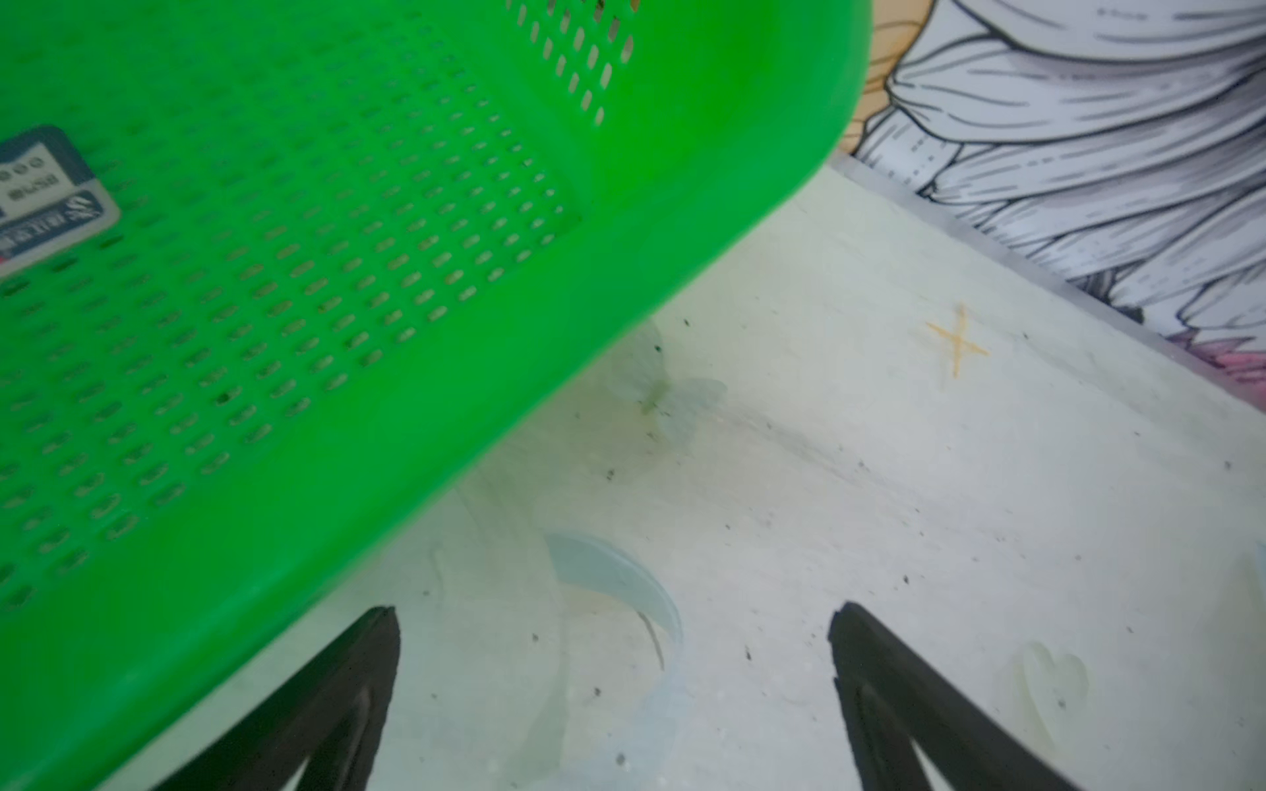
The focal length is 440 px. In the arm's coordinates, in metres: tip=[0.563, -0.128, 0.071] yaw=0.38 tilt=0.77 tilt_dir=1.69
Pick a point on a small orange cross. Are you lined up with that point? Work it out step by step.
Small orange cross: at (958, 341)
Where the gripper would land if it went straight down: (574, 596)
Offset right in the image ≈ 0.175 m
Offset up in the image ≈ 0.094 m
Image right, in the arm's axes = (cos(yaw), sin(yaw)) = (cos(0.38), sin(0.38)) = (0.929, 0.371)
Image up, in the arm's axes = (-sin(yaw), cos(yaw)) = (-0.371, 0.929)
Move = offset right × image right + offset up × image up = 0.175 × (0.929, 0.371) + 0.094 × (-0.371, 0.929) = (0.128, 0.152) m
Goal = tip + move = (0.563, -0.128) + (0.128, 0.152) = (0.691, 0.024) m
Distance to move = √(0.128² + 0.152²) = 0.199 m
Lined up (within 0.02 m)? 0.199 ≥ 0.02, so no
